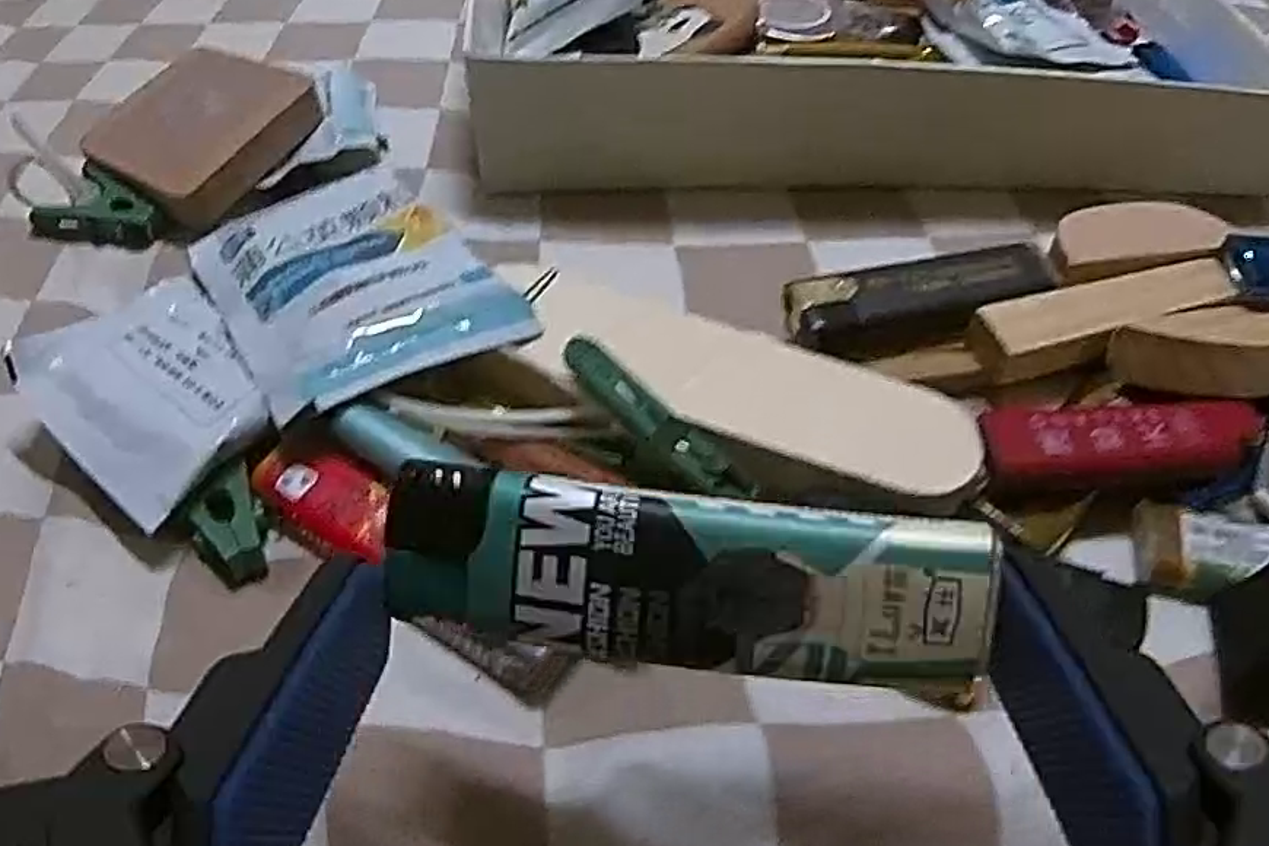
> If a strip of tape covers one side edge of the picture far enough to hide the teal printed tube located at (614, 575) but not the green clip located at (226, 515), which edge is it on: left or right?
Options: left | right
right
> Wedging a spacer between the teal printed tube located at (614, 575) and the green clip located at (226, 515), should it be placed just right or left of the green clip located at (226, 515) in the image?
Options: left | right
right
